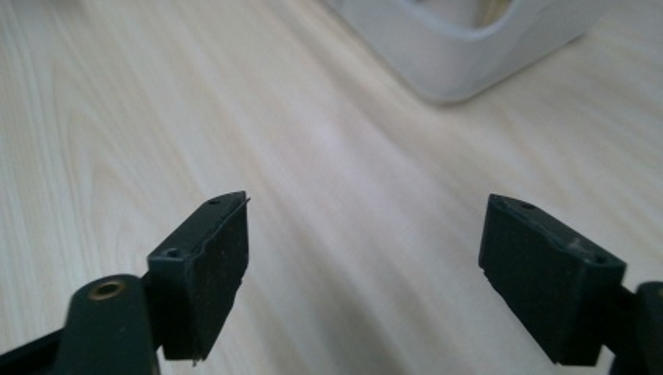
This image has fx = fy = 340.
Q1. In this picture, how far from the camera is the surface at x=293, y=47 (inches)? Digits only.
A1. 8.1

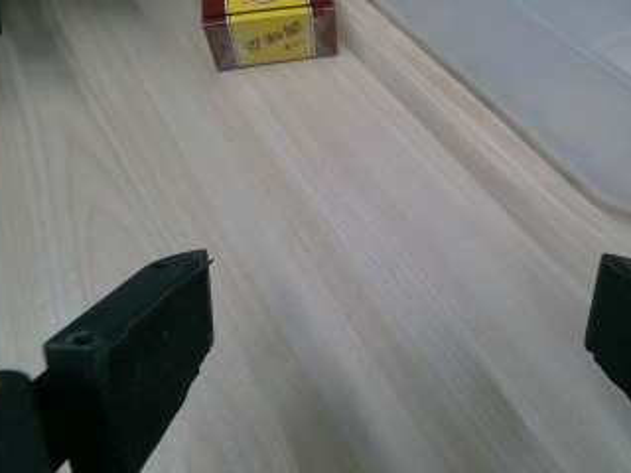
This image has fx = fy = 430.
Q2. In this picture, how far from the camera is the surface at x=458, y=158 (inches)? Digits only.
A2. 6.6

